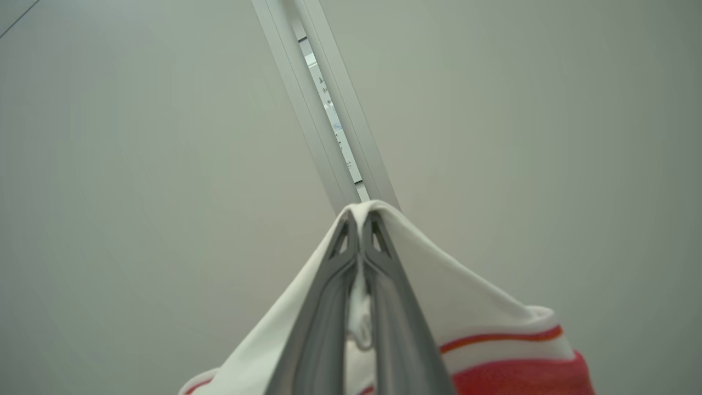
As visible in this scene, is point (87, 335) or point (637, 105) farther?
point (87, 335)

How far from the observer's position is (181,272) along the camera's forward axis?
16.65 inches

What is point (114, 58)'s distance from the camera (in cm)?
41.6

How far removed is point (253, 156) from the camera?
14.92 inches

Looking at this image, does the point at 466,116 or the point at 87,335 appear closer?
the point at 466,116

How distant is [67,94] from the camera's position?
0.421m

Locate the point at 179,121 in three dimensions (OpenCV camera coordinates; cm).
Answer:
(-25.7, -11.4, 40.2)

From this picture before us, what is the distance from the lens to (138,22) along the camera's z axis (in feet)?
1.300

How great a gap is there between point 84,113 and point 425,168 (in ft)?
1.802

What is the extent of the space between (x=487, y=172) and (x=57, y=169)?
647mm

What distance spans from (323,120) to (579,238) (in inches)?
13.06

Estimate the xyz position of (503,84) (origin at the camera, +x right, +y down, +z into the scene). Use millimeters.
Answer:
(183, -135, 320)

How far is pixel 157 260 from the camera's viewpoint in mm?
432

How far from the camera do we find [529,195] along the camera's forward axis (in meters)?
0.305

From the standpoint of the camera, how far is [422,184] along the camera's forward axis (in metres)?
0.334

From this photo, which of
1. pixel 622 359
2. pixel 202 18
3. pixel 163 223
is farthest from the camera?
pixel 163 223

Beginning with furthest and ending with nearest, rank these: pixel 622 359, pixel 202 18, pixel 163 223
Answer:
1. pixel 163 223
2. pixel 202 18
3. pixel 622 359

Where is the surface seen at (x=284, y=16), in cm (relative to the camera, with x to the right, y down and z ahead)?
(-8.7, -24.0, 35.4)

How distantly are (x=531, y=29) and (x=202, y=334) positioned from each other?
62.0cm

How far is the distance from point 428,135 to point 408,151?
0.030 meters

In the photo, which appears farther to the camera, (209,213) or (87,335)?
(87,335)

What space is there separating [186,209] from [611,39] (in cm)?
60.6

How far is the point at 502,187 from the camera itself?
1.024ft
